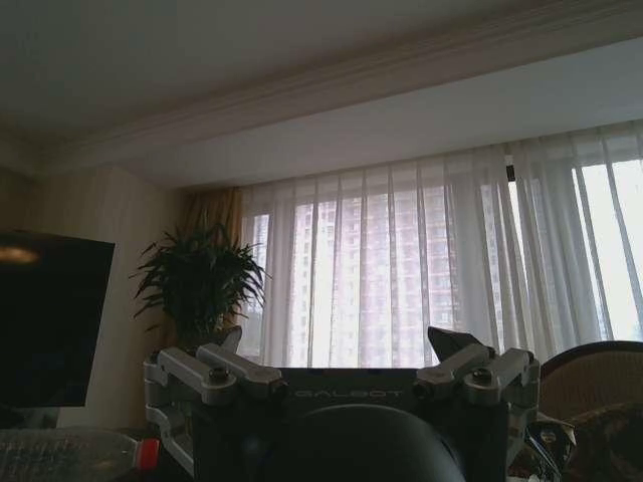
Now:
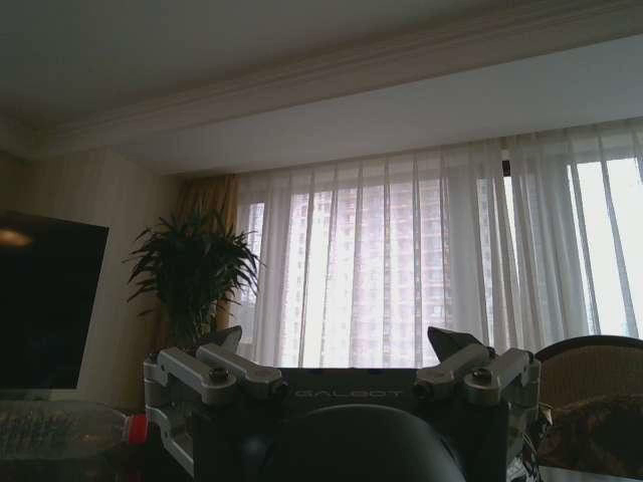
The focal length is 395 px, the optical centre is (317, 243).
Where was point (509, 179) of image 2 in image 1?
[514, 184]
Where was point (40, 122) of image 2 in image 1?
[46, 140]
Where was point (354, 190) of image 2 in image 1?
[358, 198]
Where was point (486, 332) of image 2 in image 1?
[496, 339]
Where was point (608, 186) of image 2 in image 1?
[614, 188]
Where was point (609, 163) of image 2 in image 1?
[614, 165]
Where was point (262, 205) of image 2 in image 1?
[267, 216]
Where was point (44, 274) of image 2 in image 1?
[52, 292]
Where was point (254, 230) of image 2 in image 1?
[259, 242]
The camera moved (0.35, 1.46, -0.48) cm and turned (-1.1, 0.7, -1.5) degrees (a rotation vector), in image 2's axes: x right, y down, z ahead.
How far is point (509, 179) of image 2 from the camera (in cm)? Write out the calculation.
Match in image 1: (514, 184)
Lens distortion: small
Without the rotation = (514, 184) rotated by (1.1, -0.7, 1.5) degrees = (510, 182)
Disparity in y = 182 - 179 = 3 px, too small to triangulate
Depth by eye ≈ 244.1 cm
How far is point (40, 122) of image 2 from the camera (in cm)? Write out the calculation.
Match in image 1: (46, 140)
Lens distortion: small
Without the rotation = (46, 140) rotated by (1.1, -0.7, 1.5) degrees = (40, 124)
Disparity in y = 124 - 122 = 2 px, too small to triangulate
Depth by eye ≈ 280.9 cm
